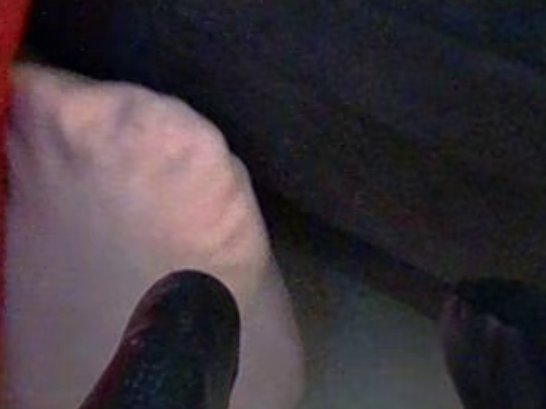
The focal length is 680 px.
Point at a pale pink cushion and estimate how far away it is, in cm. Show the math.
Location: (122, 233)
Endpoints: (5, 250), (271, 259)
Span in the image = sqrt((271 - 5)^2 + (259 - 250)^2) = 266 px
Real span ≈ 10.3 cm
Distance = focal length * real span / span in the image = 680 * 10.3 / 266 = 26.3 cm
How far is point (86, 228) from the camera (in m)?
0.249
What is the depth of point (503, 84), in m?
0.214
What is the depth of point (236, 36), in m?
0.242
